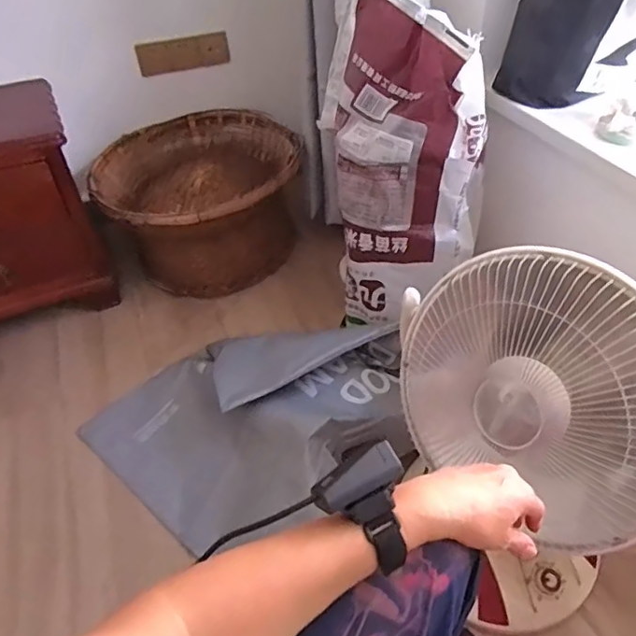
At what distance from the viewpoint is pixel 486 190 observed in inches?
38.95

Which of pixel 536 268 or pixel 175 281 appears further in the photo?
pixel 175 281

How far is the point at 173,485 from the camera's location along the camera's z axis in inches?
40.64

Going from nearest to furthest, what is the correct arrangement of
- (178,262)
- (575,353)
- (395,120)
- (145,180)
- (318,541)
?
1. (318,541)
2. (575,353)
3. (395,120)
4. (178,262)
5. (145,180)

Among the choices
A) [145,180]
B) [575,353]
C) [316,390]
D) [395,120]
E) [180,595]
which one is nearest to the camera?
[180,595]

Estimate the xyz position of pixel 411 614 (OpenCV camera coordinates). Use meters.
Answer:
(0.078, 0.242, 0.453)

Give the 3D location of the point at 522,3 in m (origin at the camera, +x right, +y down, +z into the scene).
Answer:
(0.351, -0.539, 0.889)

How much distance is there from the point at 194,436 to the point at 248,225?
50.7 centimetres

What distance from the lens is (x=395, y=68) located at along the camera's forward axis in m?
0.859

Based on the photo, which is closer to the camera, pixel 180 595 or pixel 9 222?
pixel 180 595

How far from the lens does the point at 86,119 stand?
1.560 m

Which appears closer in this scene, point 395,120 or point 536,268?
point 536,268

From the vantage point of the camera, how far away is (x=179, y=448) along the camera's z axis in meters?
1.070

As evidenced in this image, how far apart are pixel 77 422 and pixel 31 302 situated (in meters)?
0.349

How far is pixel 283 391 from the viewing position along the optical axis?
1.037 m

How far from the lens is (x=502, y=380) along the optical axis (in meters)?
0.701

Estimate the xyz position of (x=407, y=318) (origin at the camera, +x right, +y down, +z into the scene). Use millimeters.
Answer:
(141, -2, 835)

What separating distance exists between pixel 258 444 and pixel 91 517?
1.088ft

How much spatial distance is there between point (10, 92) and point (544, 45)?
3.691ft

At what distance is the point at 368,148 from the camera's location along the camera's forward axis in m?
0.866

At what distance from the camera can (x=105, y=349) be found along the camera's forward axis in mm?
1324

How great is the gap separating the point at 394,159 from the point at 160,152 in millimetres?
946

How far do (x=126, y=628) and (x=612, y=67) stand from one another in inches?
39.25
